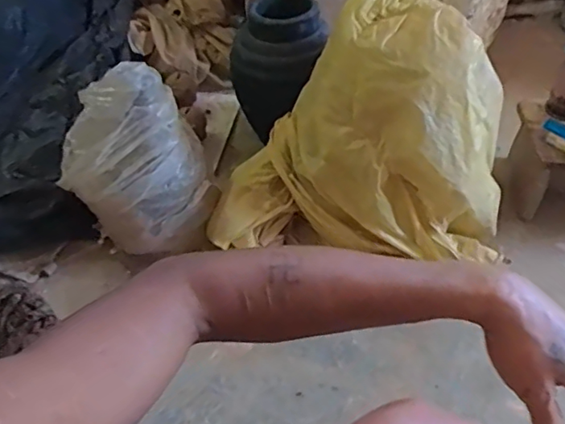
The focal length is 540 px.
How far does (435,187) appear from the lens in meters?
0.864

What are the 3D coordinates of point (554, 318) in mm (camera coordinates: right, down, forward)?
(196, 77, 385)

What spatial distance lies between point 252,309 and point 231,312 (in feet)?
0.051

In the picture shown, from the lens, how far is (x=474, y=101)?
0.813 metres

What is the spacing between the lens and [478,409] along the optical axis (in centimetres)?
77.0

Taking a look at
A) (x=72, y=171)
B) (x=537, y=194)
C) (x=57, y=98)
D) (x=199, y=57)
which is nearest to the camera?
(x=72, y=171)

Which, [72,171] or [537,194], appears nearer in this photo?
[72,171]

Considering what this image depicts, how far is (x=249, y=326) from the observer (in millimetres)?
412

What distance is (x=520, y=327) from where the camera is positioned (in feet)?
1.229

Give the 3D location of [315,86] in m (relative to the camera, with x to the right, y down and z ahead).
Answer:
(0.054, -0.206, 0.883)

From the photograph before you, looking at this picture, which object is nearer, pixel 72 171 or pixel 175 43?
pixel 72 171

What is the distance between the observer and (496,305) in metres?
0.377

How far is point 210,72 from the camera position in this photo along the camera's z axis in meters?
1.295

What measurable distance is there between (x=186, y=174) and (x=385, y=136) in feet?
1.087

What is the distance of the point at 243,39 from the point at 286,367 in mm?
601

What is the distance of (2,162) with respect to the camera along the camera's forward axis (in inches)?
39.78

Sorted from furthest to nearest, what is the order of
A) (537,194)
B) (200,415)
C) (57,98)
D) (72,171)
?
(57,98), (537,194), (72,171), (200,415)

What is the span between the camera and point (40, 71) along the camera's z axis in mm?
1151

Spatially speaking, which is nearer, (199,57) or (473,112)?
(473,112)

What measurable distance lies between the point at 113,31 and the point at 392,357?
3.158 feet

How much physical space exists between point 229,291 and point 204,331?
0.119ft

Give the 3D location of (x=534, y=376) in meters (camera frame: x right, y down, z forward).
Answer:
(0.177, 0.115, 0.375)

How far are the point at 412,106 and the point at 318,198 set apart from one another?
8.95 inches
